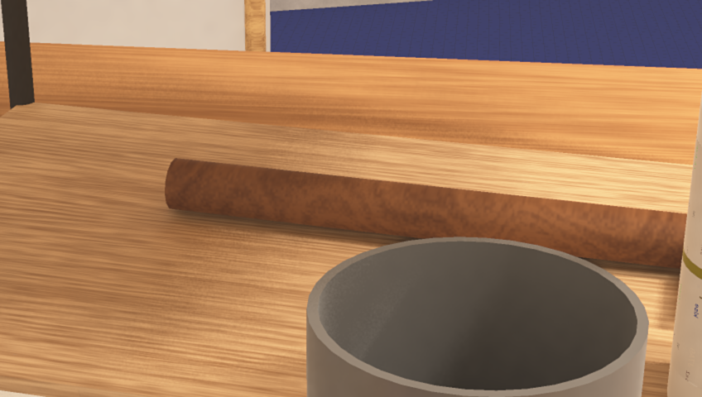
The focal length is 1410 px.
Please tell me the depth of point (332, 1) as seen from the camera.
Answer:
roughly 420.5cm
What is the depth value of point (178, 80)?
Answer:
roughly 88.0cm
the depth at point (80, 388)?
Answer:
roughly 52.5cm
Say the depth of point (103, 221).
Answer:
roughly 66.3cm
